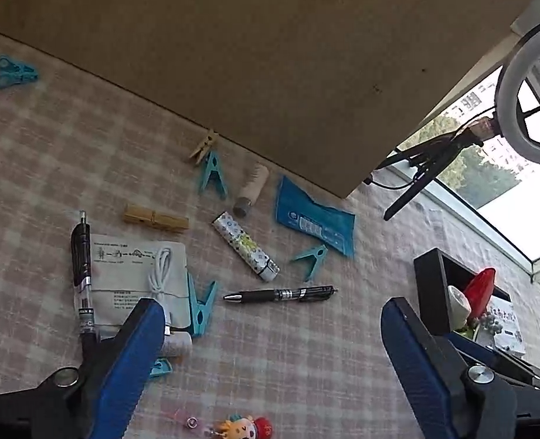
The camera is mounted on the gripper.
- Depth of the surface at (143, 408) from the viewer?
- 23.1 cm
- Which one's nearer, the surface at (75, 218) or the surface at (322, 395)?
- the surface at (75, 218)
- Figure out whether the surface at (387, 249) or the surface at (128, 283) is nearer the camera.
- the surface at (128, 283)
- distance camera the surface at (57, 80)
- 30.7 cm
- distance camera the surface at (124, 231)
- 29.1 cm
